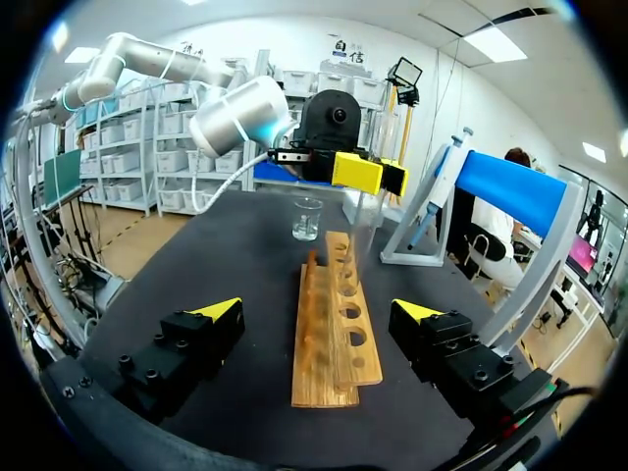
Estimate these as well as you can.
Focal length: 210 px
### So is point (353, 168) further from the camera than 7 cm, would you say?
yes

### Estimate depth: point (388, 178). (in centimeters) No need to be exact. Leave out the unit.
16

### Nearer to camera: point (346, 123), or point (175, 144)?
point (346, 123)

